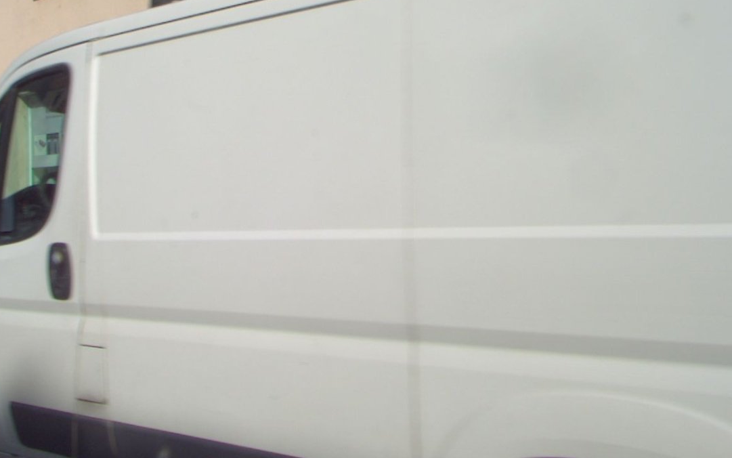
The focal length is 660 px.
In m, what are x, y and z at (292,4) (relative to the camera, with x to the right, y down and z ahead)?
(-0.24, -0.68, 2.09)

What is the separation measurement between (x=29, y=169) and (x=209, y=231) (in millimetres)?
823

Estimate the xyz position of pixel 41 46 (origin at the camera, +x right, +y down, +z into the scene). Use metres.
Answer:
(-1.35, -0.74, 2.59)

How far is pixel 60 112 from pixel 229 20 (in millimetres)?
787

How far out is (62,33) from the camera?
252 centimetres

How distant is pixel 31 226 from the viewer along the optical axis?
8.41 ft

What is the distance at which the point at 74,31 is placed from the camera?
2.51m

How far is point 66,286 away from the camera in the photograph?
247cm

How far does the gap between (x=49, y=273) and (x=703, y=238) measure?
7.30ft

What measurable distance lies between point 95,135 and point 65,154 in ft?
0.48

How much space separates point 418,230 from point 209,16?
1.02m

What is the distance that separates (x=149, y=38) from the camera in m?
2.35

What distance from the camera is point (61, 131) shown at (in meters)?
2.53

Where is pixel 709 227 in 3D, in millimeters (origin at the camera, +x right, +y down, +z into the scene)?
(770, -4, 1657)

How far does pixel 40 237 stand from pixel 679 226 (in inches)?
87.3

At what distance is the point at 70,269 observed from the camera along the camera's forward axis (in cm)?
243

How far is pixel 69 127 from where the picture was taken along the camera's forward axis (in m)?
2.47

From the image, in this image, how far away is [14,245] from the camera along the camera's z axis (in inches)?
104
